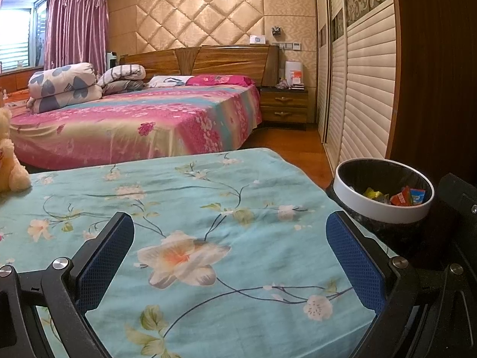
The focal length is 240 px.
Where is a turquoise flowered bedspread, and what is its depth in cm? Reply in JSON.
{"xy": [229, 284], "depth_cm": 21.1}
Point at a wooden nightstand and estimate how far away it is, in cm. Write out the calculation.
Position in the image: (280, 106)
Edge pixels: (282, 122), (284, 89)
Apparent span = sqrt((284 - 282)^2 + (122 - 89)^2) = 33 px
True span: about 32.6 cm
Distance from the camera = focal length * true span / apparent span = 240 * 32.6 / 33 = 237.1 cm
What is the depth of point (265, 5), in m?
2.436
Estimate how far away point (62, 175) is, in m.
0.438
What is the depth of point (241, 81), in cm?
207.9
